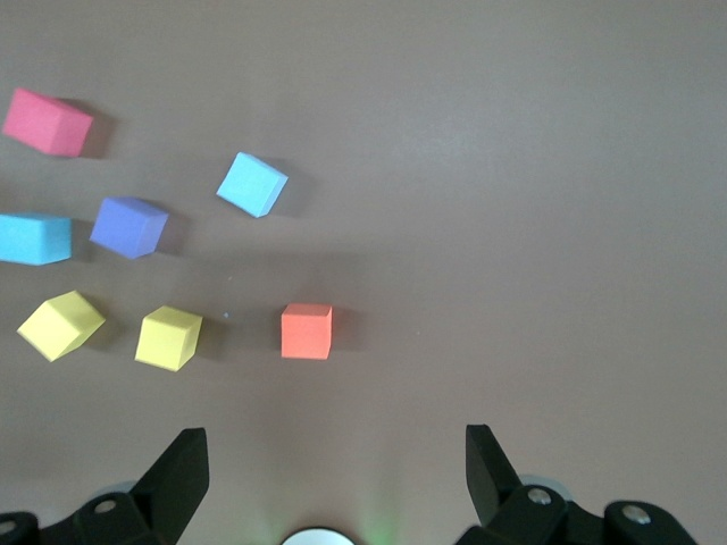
**How long would a straight line from the orange cube at (306, 330) to pixel (302, 335) be in inches?**
0.3 in

**I want to know how far the orange cube at (306, 330) is from the camera. I need it in inches.**
23.1 in

**In this picture, how far from the camera is pixel (149, 36) in inches?**
22.5 in

